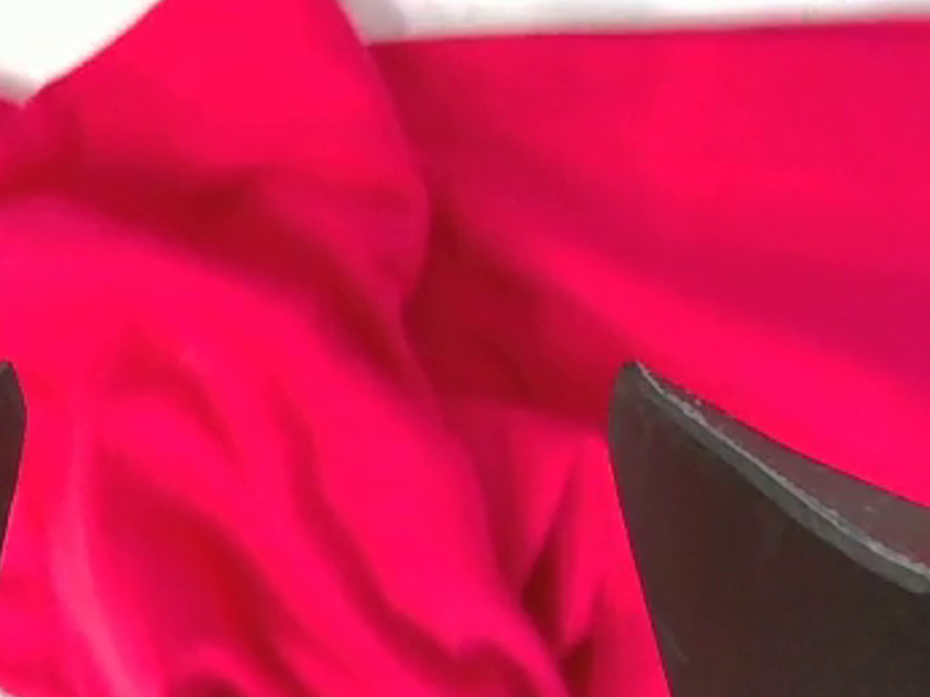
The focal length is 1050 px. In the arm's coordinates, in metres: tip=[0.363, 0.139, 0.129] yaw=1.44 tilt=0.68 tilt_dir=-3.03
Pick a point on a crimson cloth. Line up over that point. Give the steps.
Crimson cloth: pixel (314, 288)
Going straight down, the gripper lands at: (389, 265)
Offset right in the image ~ -0.016 m
Offset up in the image ~ -0.004 m
Image right, in the arm's axes = (cos(yaw), sin(yaw)) = (cos(1.44), sin(1.44)) = (0.130, 0.991)
Image up, in the arm's axes = (-sin(yaw), cos(yaw)) = (-0.991, 0.130)
Move = offset right * image right + offset up * image up = -0.016 * (0.130, 0.991) + (-0.004) * (-0.991, 0.130) = (0.002, -0.016) m
Goal = tip + move = (0.363, 0.139) + (0.002, -0.016) = (0.365, 0.123) m
Distance to move = sqrt(0.002**2 + (-0.016)**2) = 0.016 m
Lined up to begin with (within 0.02 m)? 0.016 < 0.02, so yes
